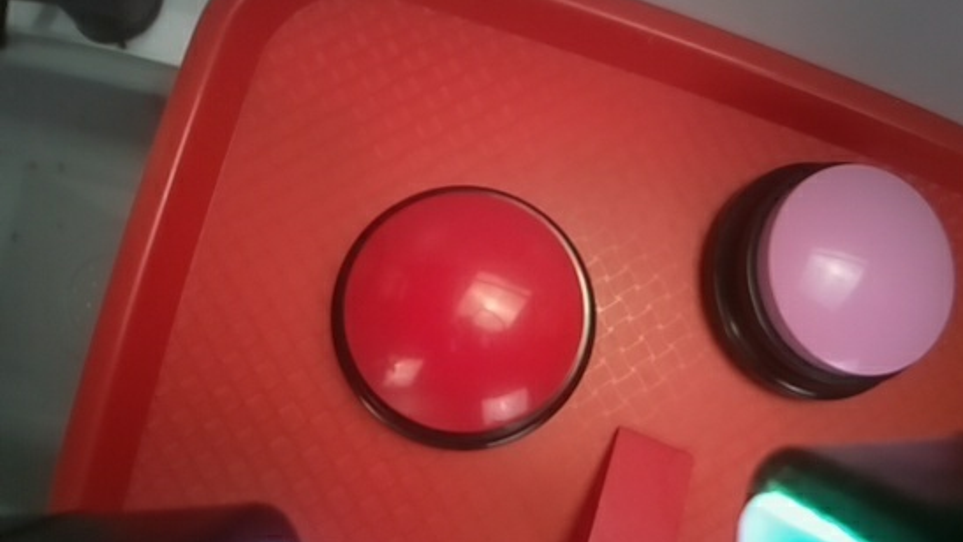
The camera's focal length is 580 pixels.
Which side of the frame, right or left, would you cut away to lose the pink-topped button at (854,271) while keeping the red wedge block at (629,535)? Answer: right
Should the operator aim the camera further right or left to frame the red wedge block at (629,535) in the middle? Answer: right
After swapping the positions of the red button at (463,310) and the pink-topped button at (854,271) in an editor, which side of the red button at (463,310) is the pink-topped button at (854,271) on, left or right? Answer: left
